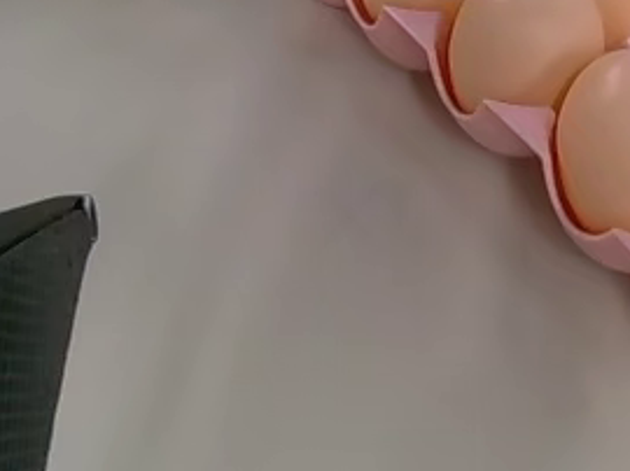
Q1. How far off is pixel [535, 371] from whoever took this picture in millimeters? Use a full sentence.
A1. From the viewpoint of this photo, pixel [535, 371] is 218 millimetres away.

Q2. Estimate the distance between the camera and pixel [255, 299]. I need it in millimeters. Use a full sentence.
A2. The camera depth at pixel [255, 299] is 233 millimetres.

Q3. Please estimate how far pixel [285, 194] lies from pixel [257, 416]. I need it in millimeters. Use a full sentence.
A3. Measured in 3D, the distance from pixel [285, 194] to pixel [257, 416] is 69 millimetres.

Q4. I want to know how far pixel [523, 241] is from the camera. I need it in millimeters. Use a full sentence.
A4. Looking through the camera, pixel [523, 241] is about 245 millimetres away.

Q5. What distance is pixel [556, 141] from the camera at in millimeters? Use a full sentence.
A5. From where the picture was taken, pixel [556, 141] is about 220 millimetres away.

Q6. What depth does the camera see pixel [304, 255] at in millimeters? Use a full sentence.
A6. Pixel [304, 255] is at a depth of 242 millimetres.

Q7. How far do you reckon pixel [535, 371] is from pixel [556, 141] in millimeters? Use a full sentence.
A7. Measured point to point, pixel [535, 371] and pixel [556, 141] are 55 millimetres apart.

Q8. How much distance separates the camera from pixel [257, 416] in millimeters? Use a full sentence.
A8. From the viewpoint of this photo, pixel [257, 416] is 211 millimetres away.

